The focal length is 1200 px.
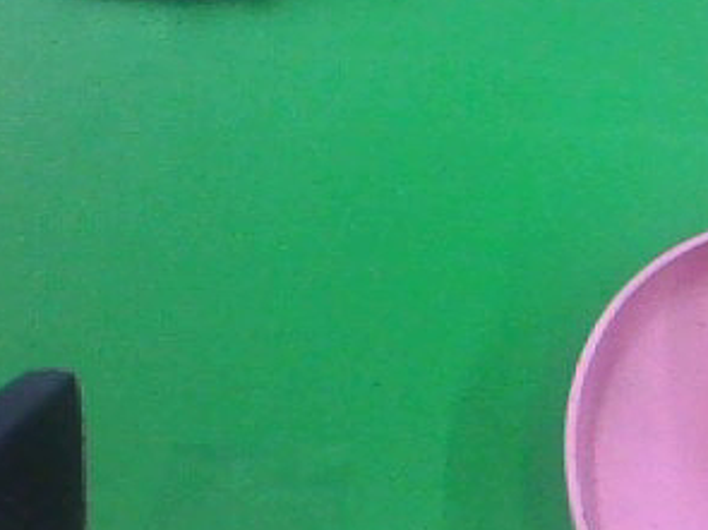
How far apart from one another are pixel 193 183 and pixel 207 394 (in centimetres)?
9.4

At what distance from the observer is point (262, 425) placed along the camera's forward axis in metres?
0.401

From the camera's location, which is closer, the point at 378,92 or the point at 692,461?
the point at 692,461

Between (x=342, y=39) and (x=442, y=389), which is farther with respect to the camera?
(x=342, y=39)

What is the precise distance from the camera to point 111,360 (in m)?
0.419

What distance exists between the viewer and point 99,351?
422mm

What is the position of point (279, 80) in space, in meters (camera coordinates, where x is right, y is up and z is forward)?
(-0.031, 0.077, 0.499)

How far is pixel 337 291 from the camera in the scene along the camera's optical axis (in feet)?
1.419

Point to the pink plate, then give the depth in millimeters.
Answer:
(663, 459), 380 millimeters

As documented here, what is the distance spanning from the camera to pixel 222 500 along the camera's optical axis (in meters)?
0.387

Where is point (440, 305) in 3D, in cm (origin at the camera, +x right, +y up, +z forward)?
(3.1, -1.4, 42.7)

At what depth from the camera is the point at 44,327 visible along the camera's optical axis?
16.85 inches

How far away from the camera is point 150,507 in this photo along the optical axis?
38.6cm

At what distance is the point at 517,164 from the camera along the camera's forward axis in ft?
1.534

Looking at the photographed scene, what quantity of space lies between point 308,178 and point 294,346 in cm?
7.7

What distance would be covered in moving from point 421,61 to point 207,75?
90mm

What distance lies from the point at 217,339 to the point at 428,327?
0.073 m
